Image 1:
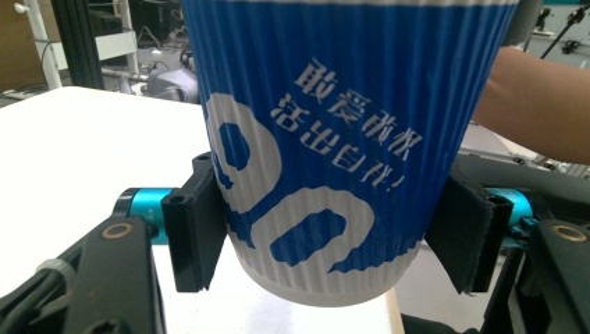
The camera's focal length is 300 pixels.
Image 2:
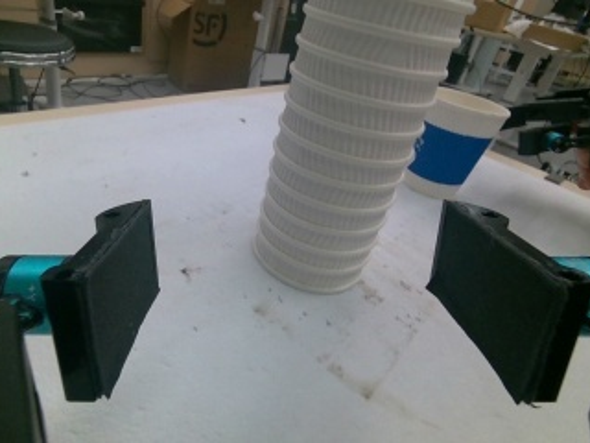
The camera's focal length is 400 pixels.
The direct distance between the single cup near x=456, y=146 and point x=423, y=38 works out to 9.0 in.
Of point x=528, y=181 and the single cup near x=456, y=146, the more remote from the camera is point x=528, y=181.
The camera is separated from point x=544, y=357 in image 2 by 2.9 in.
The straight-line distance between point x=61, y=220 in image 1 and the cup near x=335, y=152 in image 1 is 12.1 in.
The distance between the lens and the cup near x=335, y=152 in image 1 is 2.5 in.
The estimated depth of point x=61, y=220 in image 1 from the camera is 10.7 in.
